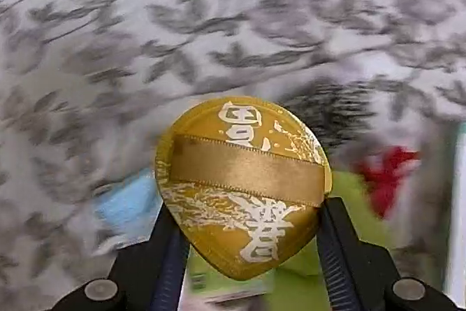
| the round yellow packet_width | 0.046 m. |
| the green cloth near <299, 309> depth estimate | 0.215 m. |
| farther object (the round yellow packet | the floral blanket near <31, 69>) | The floral blanket. |
